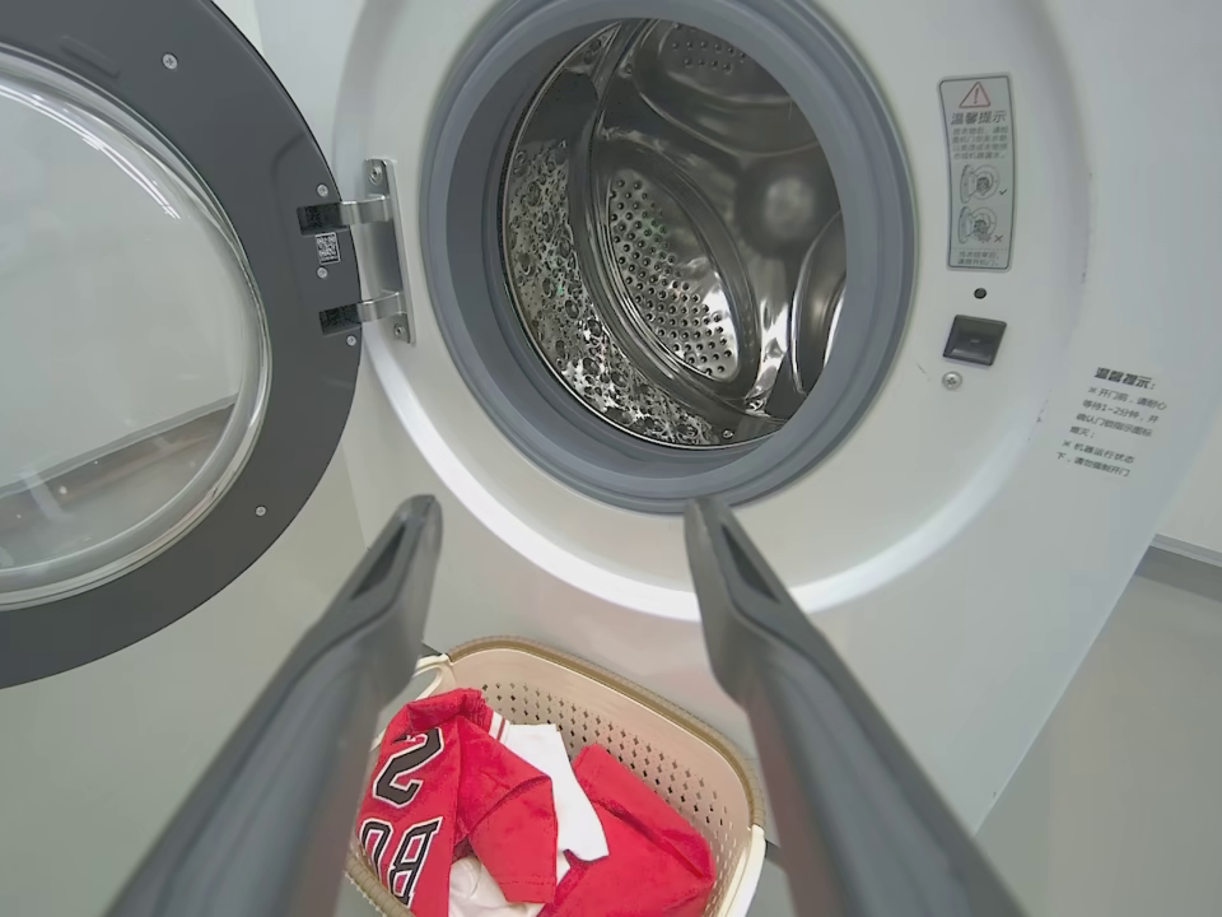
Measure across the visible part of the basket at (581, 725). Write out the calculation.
Physical span ≈ 26.1 cm
Endpoints: (471, 642), (762, 863)
Span in pixels = √((762 - 471)² + (863 - 642)²) = 365 px
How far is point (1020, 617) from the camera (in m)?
0.29
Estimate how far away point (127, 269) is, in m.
0.34
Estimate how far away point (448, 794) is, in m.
0.45
